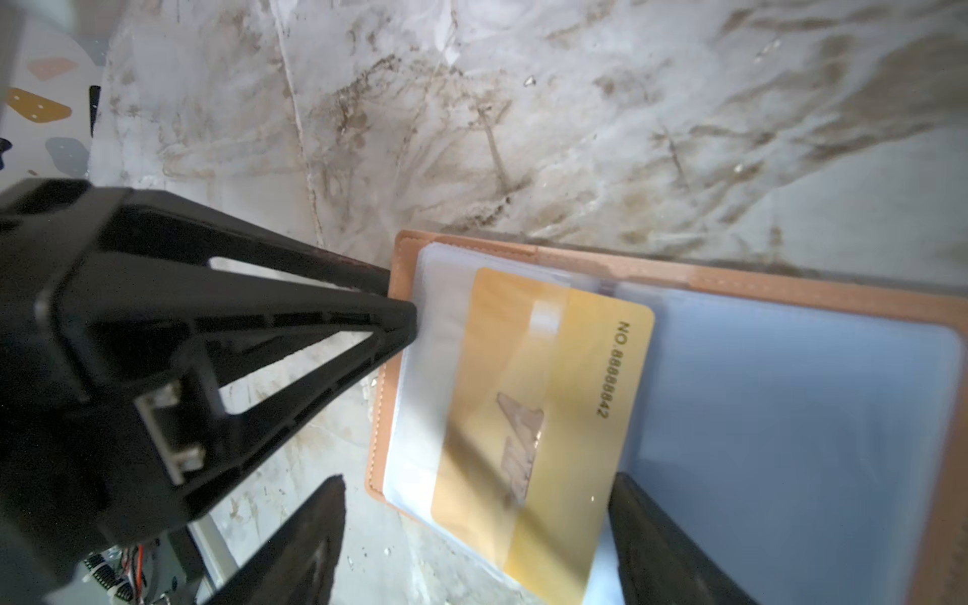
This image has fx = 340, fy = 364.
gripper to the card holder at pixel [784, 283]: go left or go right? Right.
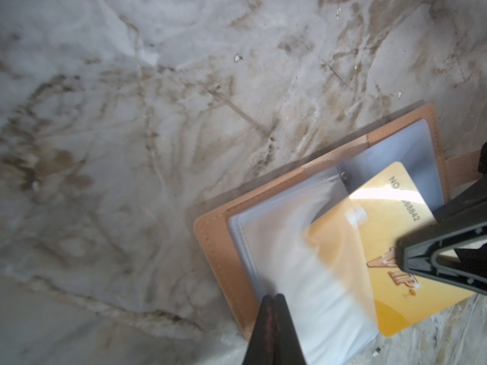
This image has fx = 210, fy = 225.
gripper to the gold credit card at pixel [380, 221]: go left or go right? Right.
